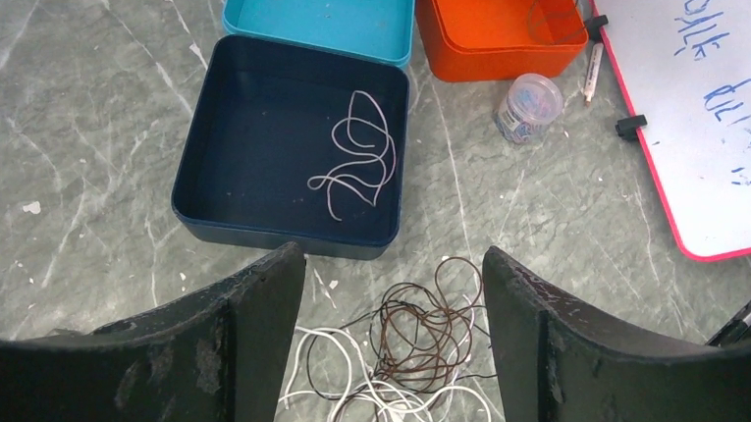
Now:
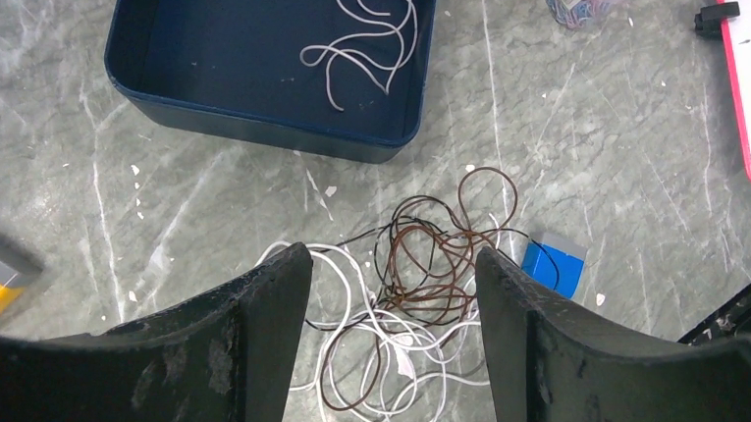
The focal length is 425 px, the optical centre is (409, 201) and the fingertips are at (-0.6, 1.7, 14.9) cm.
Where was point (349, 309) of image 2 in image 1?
[351, 381]
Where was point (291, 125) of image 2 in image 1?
[301, 234]
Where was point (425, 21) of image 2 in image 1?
[400, 149]
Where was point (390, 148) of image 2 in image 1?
[378, 247]
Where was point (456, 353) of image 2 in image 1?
[444, 417]
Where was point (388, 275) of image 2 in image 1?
[382, 350]
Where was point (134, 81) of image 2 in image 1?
[185, 210]
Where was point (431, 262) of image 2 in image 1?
[417, 337]
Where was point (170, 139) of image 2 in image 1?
[209, 251]
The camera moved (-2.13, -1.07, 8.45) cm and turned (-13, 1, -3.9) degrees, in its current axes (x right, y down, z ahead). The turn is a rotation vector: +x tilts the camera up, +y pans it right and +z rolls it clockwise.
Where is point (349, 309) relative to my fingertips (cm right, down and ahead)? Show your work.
Match in image 1: (351, 381)
Lens distortion: small
Without the rotation = (351, 381) rotated by (13, -1, 3.9) degrees = (339, 272)
Parallax in y = 272 - 309 = -37 px
Pixels from centre = 272 - 201 = 71 px
Depth = (focal length · move down - pixels from centre · move ahead) / parallax = (425 · (-1.07) - 71 · 8.45) / (-37) = (-454.75 - 599.95) / (-37) = -1054.7 / (-37) = 28.5 cm
Right of the camera = (x - centre x) · depth / focal length = (349 - 409) · 28.5 / 425 = -4.0 cm
Down from the camera = (y - centre y) · depth / focal length = (309 - 201) · 28.5 / 425 = 7.2 cm
From the fingertips = (right, down, depth) - fingertips = (-4.0, 7.2, 28.5) - (-0.6, 1.7, 14.9) = (-3.4, 5.5, 13.6) cm
If I closed now, would that point be between the fingertips? no
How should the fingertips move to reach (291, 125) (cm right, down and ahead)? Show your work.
Match in image 1: (301, 234)
Lens distortion: small
Without the rotation = (301, 234) rotated by (13, -1, 3.9) degrees = (293, 129)
Parallax in y = 129 - 125 = 4 px, too small to triangulate
Depth ≈ 25.3 cm
Right of the camera = (x - centre x) · depth / focal length = (291 - 409) · 25.3 / 425 = -7.0 cm
Down from the camera = (y - centre y) · depth / focal length = (125 - 201) · 25.3 / 425 = -4.5 cm
From the fingertips = (right, down, depth) - fingertips = (-7.0, -4.5, 25.3) - (-0.6, 1.7, 14.9) = (-6.4, -6.2, 10.4) cm
If I closed now, would that point be between the fingertips? no
